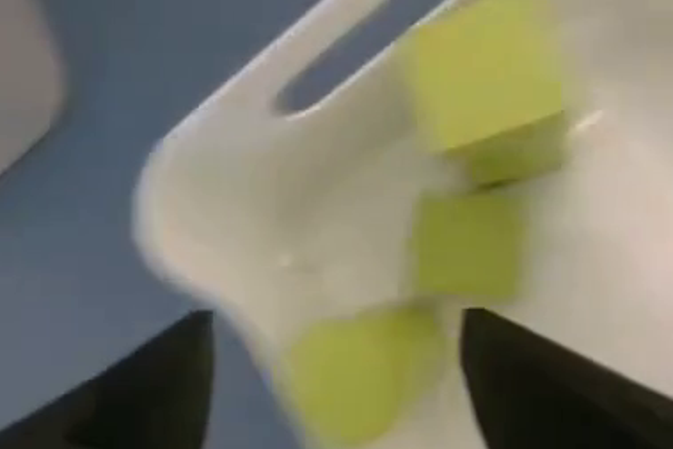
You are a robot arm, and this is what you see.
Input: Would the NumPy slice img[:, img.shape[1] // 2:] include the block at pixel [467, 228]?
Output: yes
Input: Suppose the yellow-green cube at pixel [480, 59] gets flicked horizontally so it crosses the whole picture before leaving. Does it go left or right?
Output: left
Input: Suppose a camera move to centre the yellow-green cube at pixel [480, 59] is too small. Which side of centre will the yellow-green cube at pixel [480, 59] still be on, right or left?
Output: right
